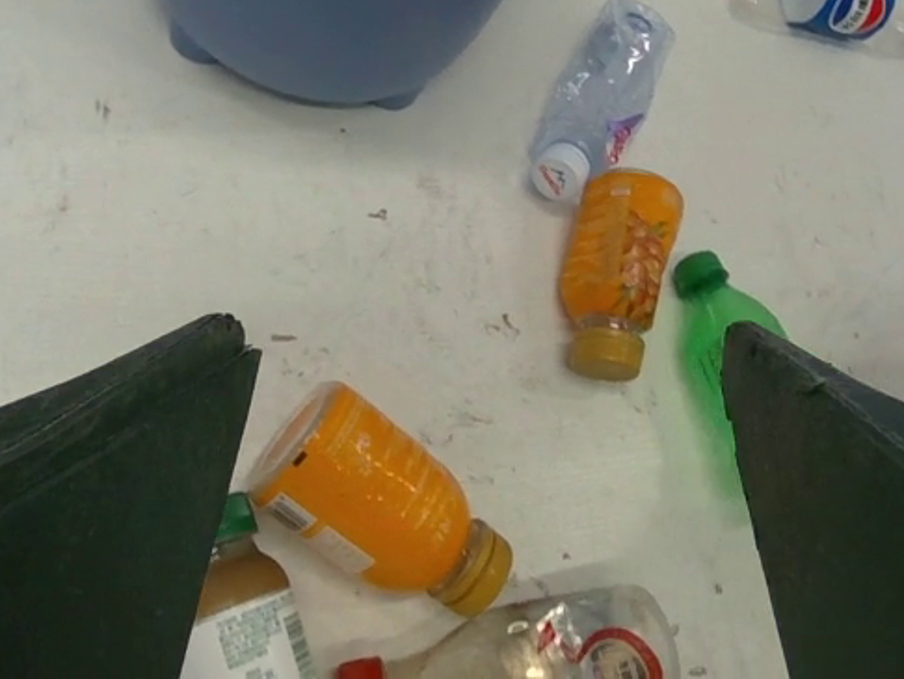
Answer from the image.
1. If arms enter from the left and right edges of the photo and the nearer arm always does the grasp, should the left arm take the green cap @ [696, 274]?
No
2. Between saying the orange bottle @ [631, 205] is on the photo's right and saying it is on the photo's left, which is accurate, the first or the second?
The first
